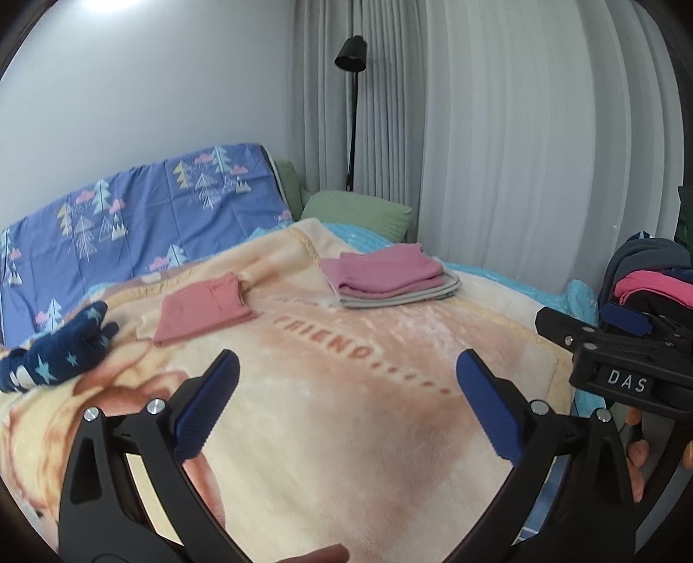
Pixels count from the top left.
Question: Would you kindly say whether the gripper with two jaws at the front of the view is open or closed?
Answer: It is open.

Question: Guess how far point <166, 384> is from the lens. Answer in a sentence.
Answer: The depth at point <166, 384> is 26.7 cm.

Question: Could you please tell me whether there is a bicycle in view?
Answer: No, there isn't.

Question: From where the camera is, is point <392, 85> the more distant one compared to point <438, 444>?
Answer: Yep.

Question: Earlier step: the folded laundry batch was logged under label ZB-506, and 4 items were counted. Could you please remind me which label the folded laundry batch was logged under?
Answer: The folded laundry batch was logged under label ZB-506.

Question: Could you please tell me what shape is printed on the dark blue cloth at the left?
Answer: Stars.

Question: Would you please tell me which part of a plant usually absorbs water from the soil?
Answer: The roots.

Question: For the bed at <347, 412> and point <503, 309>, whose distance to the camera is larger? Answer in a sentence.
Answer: Between the bed at <347, 412> and point <503, 309>, the one lying at greater depth is point <503, 309>.

